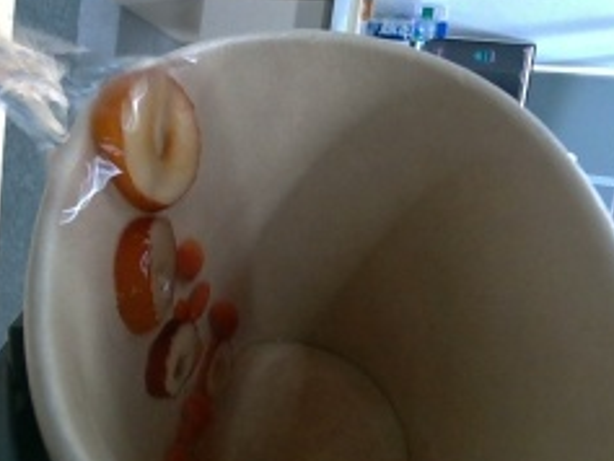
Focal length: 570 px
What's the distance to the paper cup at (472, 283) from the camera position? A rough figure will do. Approx. 4 in.
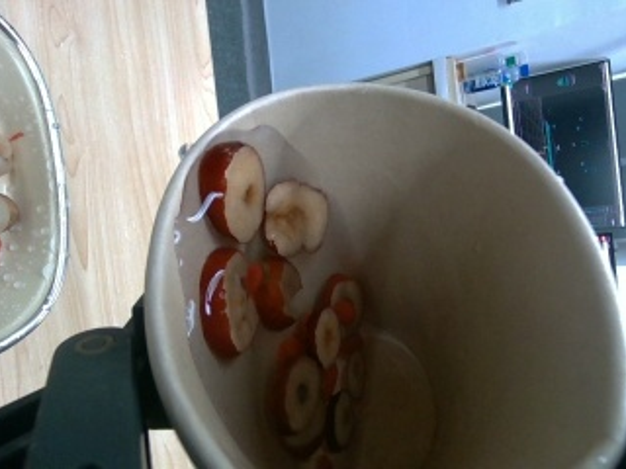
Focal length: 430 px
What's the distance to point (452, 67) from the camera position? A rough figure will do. Approx. 52 in.
